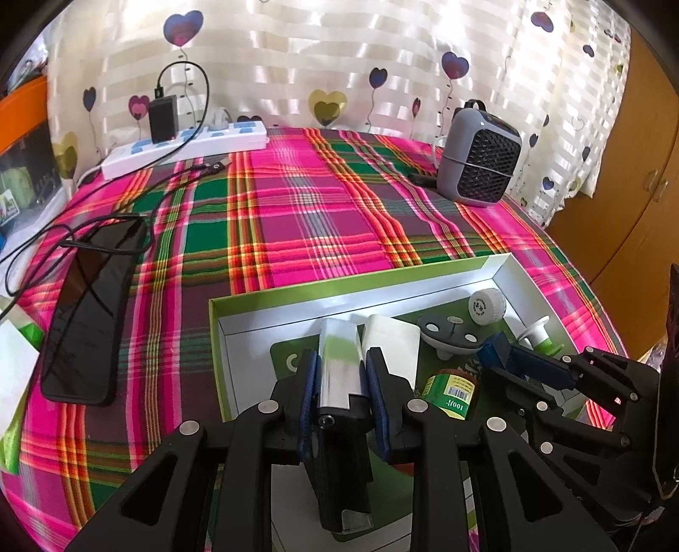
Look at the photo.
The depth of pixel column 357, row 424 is 9 cm.
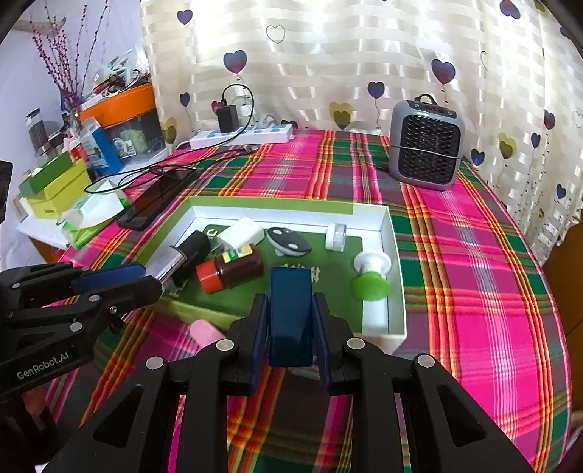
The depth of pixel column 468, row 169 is 39 cm.
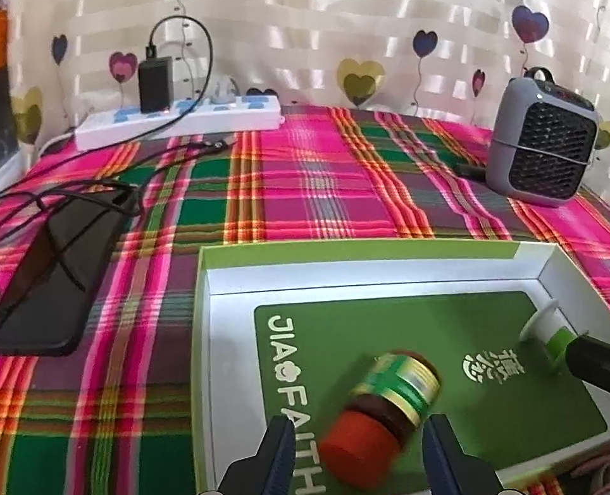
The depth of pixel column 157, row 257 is 25 cm.
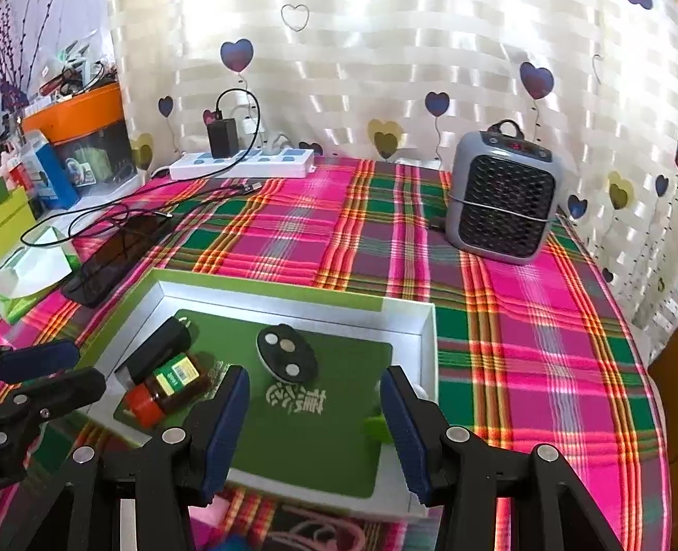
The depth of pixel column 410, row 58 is 41 cm.
